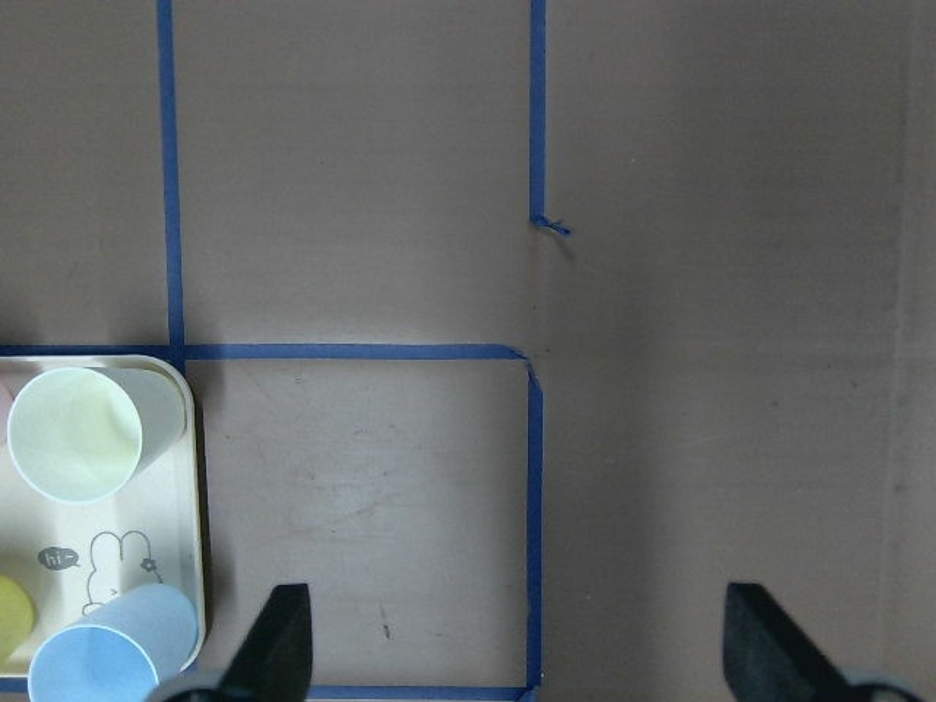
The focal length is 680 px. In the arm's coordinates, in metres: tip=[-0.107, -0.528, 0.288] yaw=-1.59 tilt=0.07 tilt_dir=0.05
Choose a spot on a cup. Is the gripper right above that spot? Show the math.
Cup: pixel (85, 427)
Spot straight below the gripper: (496, 422)
Gap right in the image ≈ -0.267 m
Gap up in the image ≈ 0.006 m
Image right, in the arm's axes = (cos(yaw), sin(yaw)) = (cos(-1.59), sin(-1.59)) = (-0.019, -1.000)
Image up, in the arm's axes = (-sin(yaw), cos(yaw)) = (1.000, -0.019)
Move = gap right × image right + gap up × image up = -0.267 × (-0.019, -1.000) + 0.006 × (1.000, -0.019) = (0.011, 0.267) m
Goal = tip + move = (-0.107, -0.528) + (0.011, 0.267) = (-0.096, -0.261) m
Length of the move = √(0.011² + 0.267²) = 0.267 m
Lined up (within 0.02 m)? 0.267 ≥ 0.02, so no
